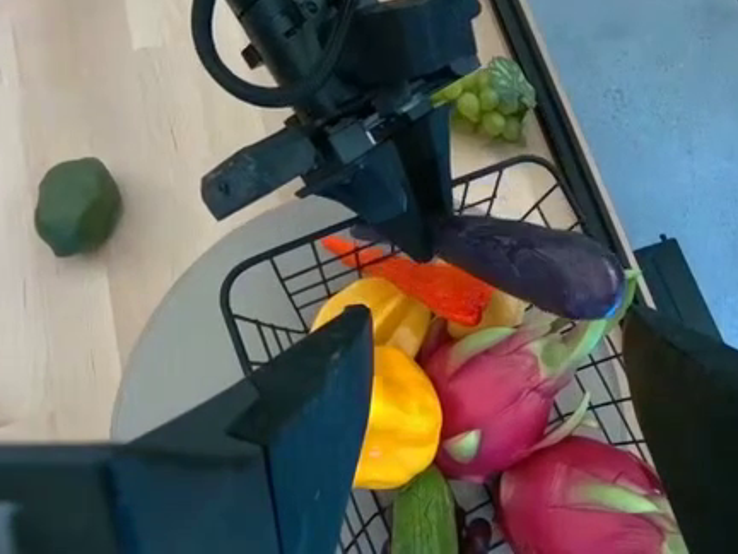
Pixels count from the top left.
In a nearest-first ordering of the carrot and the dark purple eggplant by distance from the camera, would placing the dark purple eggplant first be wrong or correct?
correct
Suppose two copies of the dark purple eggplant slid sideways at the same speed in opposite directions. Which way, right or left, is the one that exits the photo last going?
left
